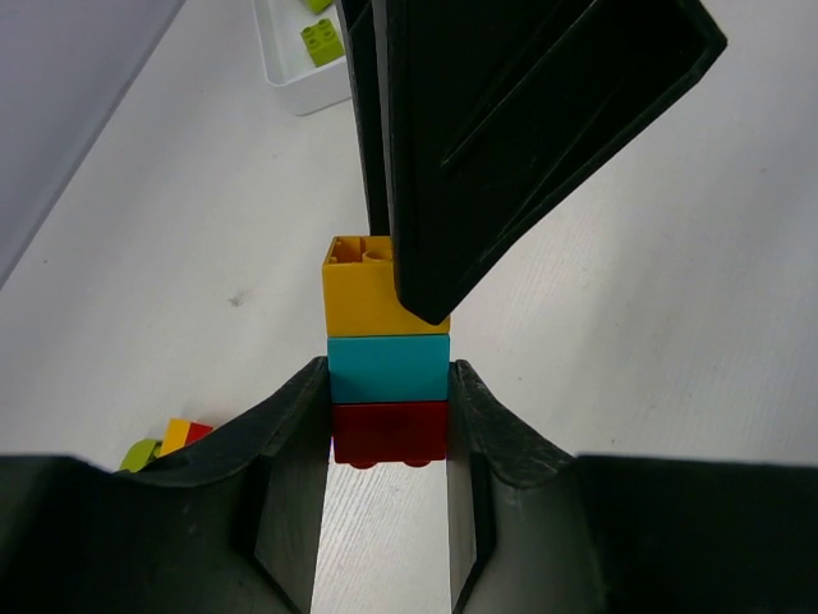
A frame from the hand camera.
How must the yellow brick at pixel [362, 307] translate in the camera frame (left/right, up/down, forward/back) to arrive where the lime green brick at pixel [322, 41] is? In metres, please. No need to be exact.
left 0.07 metres; up 0.25 metres; forward 0.34 metres
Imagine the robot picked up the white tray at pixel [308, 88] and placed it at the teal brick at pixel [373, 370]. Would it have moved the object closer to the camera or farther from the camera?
closer
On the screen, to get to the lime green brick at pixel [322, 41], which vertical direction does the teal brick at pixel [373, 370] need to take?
up
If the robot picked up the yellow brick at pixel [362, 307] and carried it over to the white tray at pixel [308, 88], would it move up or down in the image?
up
